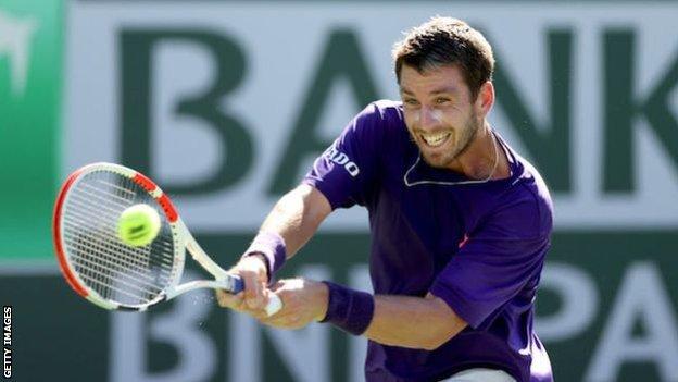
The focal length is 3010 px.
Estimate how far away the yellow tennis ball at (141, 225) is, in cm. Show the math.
Opposite edges: (117, 225), (161, 225)
Actual size ≈ 11.1 cm
Size in the image = 161 − 117 = 44 px
Depth = focal length × actual size ÷ size in the image = 3010 × 11.1 ÷ 44 = 759.3 cm
